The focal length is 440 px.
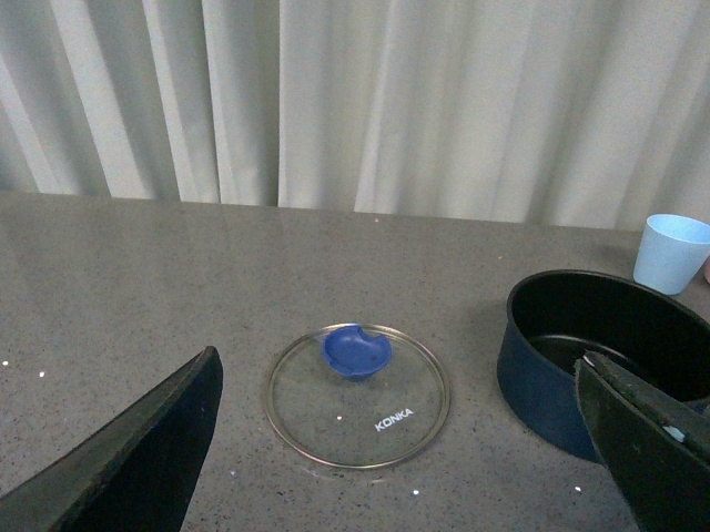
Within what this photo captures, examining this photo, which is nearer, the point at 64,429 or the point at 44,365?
the point at 64,429

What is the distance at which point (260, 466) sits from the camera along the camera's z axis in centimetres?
34.0

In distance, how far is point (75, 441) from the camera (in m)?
0.355

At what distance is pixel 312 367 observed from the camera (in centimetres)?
43.2

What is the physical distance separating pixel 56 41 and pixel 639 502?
851 mm

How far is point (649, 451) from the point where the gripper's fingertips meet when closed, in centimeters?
5.1

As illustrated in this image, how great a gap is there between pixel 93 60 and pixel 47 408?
0.498 metres

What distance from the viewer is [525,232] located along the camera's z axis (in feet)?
2.280

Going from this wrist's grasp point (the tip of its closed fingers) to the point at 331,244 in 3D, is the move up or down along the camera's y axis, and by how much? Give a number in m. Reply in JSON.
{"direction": "up", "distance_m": 0.063}

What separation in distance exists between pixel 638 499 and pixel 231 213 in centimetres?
71.7

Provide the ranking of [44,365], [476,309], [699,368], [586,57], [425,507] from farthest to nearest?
[586,57] → [476,309] → [44,365] → [699,368] → [425,507]

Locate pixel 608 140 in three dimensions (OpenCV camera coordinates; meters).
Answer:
(0.367, -0.192, 0.633)

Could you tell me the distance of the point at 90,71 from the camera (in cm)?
63.8

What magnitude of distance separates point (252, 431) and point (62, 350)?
9.20 inches

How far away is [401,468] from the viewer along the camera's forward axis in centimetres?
34.2

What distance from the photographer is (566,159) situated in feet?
2.219

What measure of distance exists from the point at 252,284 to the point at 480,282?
0.291 meters

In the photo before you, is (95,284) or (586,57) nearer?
(95,284)

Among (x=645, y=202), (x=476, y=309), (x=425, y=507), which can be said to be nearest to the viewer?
(x=425, y=507)

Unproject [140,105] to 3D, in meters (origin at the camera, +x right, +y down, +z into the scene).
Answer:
(-0.334, -0.262, 0.687)

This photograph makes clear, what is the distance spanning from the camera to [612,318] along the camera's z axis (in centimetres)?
44.1

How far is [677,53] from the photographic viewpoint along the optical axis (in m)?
0.562

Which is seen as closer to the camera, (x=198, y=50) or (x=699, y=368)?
(x=699, y=368)

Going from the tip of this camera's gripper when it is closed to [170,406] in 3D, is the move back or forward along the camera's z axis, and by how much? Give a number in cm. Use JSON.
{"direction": "back", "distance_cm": 2.4}

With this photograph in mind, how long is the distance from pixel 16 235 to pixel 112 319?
31.0 cm

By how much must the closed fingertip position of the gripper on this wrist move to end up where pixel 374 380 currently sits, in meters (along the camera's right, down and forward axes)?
(0.011, 0.081, 0.317)

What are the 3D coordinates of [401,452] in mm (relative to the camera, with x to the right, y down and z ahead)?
(38, 144, 353)
